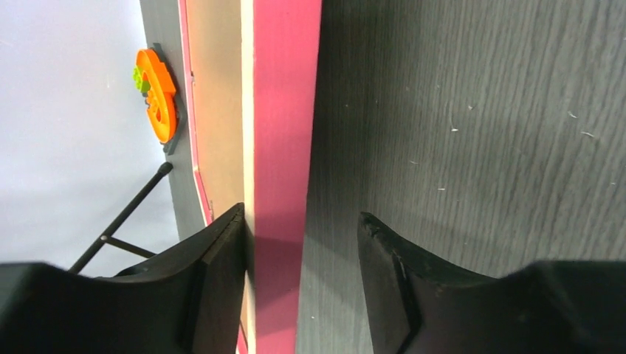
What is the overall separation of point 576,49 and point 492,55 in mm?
31

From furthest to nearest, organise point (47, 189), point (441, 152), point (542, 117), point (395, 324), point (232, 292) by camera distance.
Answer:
point (47, 189) > point (441, 152) > point (542, 117) > point (232, 292) > point (395, 324)

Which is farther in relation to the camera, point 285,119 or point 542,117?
point 542,117

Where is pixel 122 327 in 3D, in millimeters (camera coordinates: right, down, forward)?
(-31, 24, 51)

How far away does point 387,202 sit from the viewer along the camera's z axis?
216 mm

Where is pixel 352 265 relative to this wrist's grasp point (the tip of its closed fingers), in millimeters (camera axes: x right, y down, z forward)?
(35, 54, 110)

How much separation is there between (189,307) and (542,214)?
0.155 m

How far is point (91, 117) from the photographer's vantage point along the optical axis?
0.525m

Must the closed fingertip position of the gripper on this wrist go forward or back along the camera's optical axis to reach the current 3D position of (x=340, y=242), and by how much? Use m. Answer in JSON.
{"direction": "forward", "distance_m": 0.114}

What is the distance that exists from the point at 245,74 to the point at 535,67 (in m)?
0.124

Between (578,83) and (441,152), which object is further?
(441,152)

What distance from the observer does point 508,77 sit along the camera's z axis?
0.144m

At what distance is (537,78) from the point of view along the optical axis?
13.6 centimetres

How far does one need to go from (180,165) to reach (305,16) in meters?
0.494

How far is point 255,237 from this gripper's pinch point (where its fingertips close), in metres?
0.044

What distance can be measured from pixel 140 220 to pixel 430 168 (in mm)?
598

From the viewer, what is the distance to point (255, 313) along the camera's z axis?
121 mm

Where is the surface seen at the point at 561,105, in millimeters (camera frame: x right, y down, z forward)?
(104, -30, 132)

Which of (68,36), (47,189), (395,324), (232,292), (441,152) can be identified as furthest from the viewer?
(47,189)

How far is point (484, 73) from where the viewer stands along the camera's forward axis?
0.495ft

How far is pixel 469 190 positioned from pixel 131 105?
0.573m

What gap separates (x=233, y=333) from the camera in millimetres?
113

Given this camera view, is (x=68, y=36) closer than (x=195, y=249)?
No

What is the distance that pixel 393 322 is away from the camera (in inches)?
3.53

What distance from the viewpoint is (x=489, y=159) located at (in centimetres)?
15.9

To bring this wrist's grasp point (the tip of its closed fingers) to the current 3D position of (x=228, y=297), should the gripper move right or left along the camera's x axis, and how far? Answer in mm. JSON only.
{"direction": "left", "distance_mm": 24}

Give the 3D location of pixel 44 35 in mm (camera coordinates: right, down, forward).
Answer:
(-391, -207, 461)
